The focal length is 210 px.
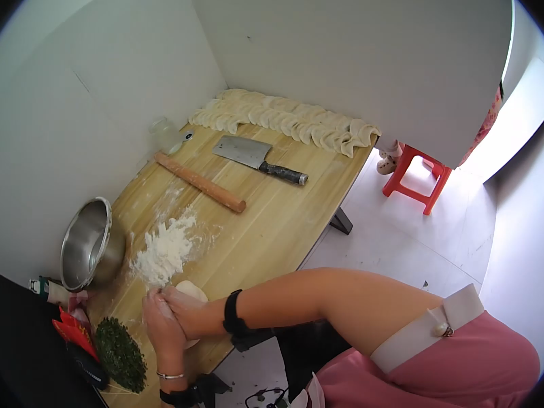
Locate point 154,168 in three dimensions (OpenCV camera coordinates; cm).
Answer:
(-38.4, -11.7, 60.1)

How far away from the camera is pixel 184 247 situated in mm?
438

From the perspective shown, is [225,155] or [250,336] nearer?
[250,336]

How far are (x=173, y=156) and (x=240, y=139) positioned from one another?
0.756 feet

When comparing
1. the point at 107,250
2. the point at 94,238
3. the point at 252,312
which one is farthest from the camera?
the point at 94,238

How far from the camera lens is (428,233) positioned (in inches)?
38.12

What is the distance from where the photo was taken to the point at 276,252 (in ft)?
1.287

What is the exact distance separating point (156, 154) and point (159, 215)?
225 mm

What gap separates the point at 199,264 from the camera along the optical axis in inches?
16.33

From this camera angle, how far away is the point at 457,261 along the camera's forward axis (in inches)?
32.04

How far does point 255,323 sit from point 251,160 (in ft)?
1.222

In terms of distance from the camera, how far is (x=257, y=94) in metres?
0.624

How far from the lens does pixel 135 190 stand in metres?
0.572

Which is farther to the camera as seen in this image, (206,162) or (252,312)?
(206,162)

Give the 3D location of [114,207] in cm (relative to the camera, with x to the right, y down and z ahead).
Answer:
(-52.8, 1.1, 55.8)

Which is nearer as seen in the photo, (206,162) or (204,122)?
(206,162)

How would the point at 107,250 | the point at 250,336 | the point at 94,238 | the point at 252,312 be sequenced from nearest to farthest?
1. the point at 252,312
2. the point at 250,336
3. the point at 107,250
4. the point at 94,238

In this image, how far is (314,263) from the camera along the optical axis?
3.424 feet

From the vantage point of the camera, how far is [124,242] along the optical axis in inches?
18.52

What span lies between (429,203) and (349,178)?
85.1 centimetres

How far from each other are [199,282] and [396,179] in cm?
107.5

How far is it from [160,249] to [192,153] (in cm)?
30.4

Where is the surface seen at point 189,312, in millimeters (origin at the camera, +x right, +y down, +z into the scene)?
(-141, 186, 304)
